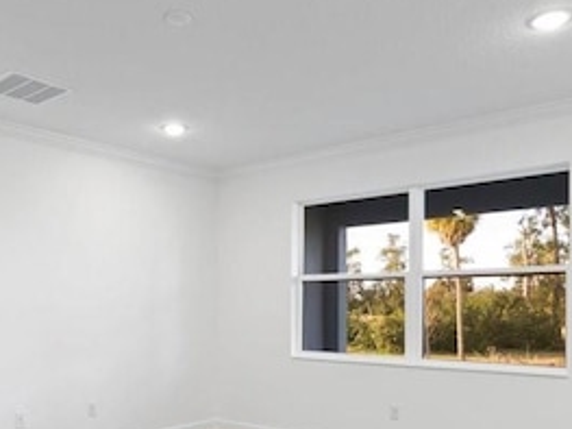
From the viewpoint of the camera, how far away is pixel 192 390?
5791 mm

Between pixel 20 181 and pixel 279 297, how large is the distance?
103 inches

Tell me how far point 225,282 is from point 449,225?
2.33 meters

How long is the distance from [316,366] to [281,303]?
2.35ft

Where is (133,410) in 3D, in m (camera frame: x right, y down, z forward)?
(-1.40, 1.81, 5.15)

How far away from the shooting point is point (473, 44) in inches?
140

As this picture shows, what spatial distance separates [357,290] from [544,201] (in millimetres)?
1682

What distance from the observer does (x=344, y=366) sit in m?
5.30

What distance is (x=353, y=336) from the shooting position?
552cm

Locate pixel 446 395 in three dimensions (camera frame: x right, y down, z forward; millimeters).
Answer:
(1255, 1451, 4756)

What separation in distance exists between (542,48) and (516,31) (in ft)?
1.08

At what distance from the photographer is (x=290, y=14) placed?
310cm

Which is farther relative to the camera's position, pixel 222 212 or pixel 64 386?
pixel 222 212

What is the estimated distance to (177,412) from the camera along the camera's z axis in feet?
18.3

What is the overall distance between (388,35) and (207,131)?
6.47 feet

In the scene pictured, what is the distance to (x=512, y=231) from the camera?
4860 millimetres

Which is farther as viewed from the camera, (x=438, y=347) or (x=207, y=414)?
(x=207, y=414)

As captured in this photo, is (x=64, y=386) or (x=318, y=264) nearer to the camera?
(x=64, y=386)

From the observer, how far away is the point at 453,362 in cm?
487

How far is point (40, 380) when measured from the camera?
14.5 ft

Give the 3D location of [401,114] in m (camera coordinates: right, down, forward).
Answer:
(0.81, -0.69, 4.73)
